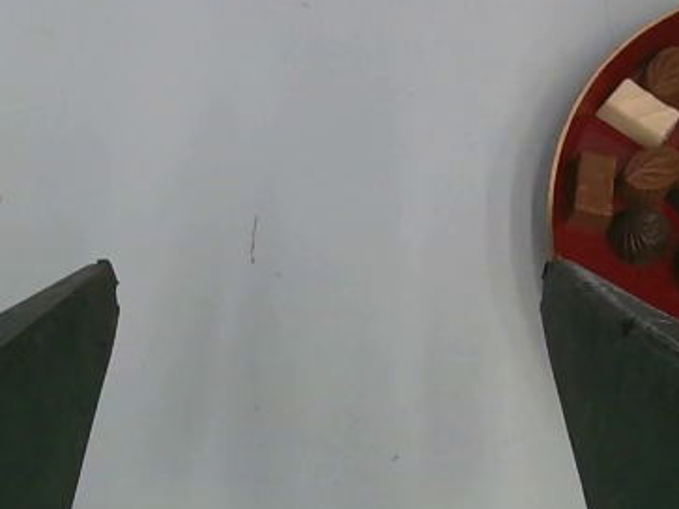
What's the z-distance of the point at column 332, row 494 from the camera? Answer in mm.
326 mm
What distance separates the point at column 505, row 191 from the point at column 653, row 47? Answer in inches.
4.5 in
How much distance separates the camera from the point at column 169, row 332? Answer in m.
0.353 m
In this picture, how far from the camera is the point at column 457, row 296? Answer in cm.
35.3 cm
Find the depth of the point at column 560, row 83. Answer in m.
0.391 m
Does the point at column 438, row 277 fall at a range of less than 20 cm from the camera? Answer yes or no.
No
